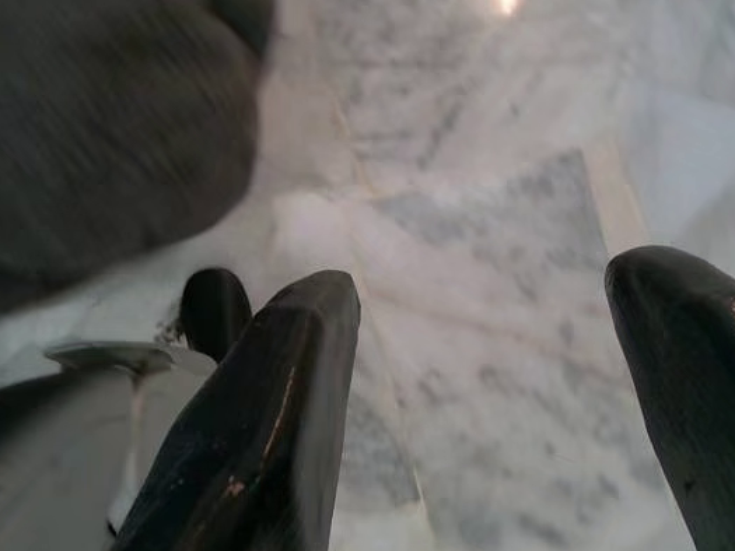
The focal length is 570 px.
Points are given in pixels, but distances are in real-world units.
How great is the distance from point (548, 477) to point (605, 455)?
0.249 feet

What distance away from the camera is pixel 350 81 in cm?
61.0

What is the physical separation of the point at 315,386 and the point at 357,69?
23.32 inches

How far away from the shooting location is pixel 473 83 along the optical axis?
0.627m

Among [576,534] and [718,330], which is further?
[576,534]

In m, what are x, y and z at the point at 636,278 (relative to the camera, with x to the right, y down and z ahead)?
(0.043, 0.000, 0.088)

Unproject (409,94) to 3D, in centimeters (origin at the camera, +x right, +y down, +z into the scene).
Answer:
(4.7, -20.4, 61.9)

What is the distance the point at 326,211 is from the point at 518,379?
0.294 meters

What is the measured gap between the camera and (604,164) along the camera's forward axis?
0.652 m

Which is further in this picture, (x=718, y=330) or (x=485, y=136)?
(x=485, y=136)

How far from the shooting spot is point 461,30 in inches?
24.42

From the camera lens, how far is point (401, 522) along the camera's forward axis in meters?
0.647

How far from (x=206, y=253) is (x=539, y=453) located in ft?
1.458

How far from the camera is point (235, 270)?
630mm

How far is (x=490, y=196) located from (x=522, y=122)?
0.313ft

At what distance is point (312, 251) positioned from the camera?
637 mm

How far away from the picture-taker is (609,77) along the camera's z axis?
2.124 ft

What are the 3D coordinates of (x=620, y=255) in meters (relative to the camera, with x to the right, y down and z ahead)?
(0.045, -0.004, 0.097)

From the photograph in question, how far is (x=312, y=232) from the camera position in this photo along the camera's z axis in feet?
2.085

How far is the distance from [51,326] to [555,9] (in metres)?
0.664
